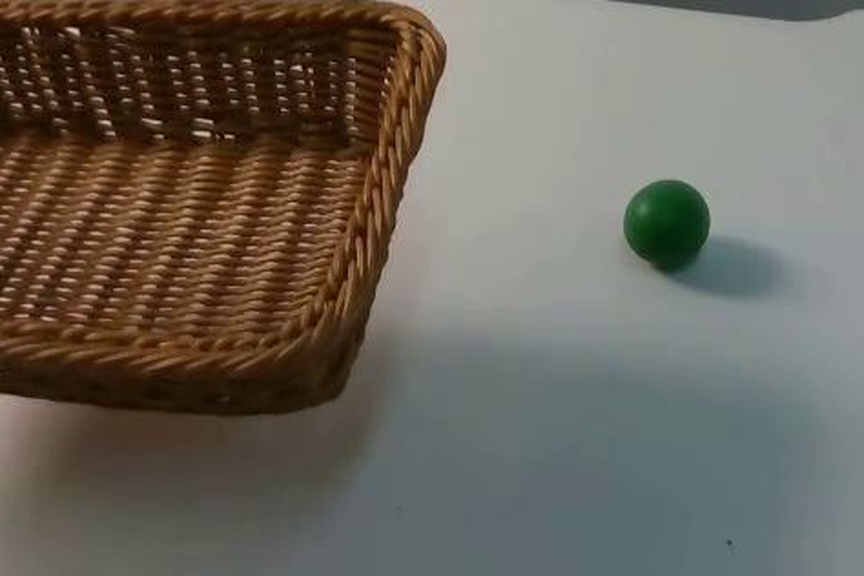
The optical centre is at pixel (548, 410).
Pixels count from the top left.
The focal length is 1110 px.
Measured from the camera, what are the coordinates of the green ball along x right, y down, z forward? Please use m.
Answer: [0.058, -0.094, 0.547]
